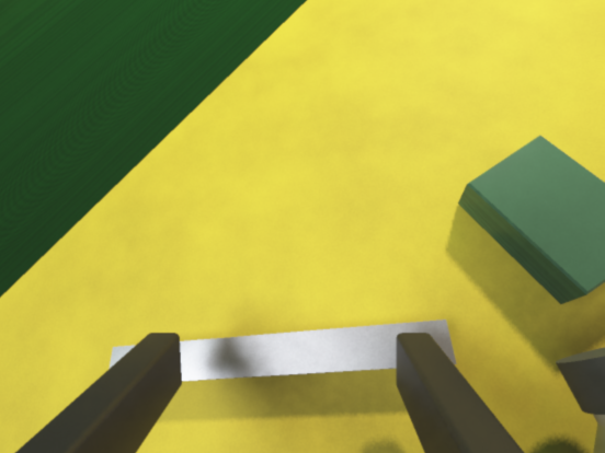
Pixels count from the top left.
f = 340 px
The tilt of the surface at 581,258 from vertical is 90°.
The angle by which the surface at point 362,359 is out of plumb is 90°.
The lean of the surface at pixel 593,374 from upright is 33°.
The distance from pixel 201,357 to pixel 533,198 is 6 inches.
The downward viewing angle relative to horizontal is 64°.
